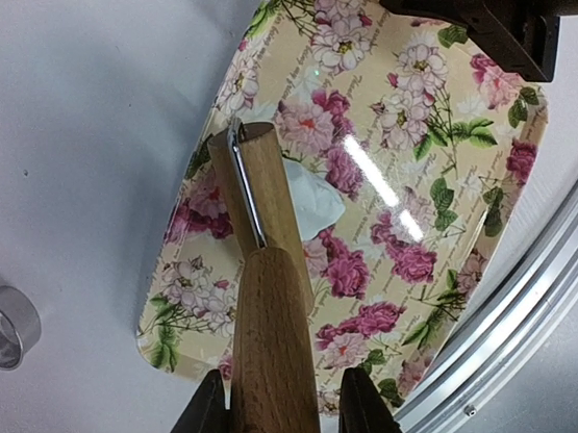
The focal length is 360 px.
Looking through the camera, the surface at (514, 47) is about 10.7 cm away.
The surface at (48, 145) lies at roughly 20.2 cm from the camera.
The surface at (251, 331) appears at a camera distance of 10.3 cm.
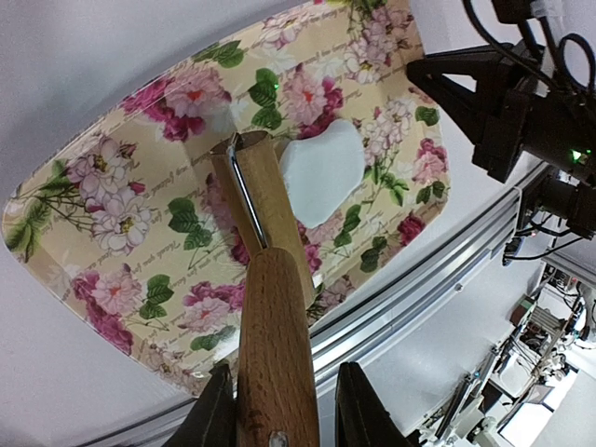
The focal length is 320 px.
Looking through the camera, the surface at (143, 69) is about 14.2 cm away.
The surface at (302, 332) lies at roughly 10.0 cm from the camera.
The surface at (489, 69) appears at a camera distance of 15.2 cm.
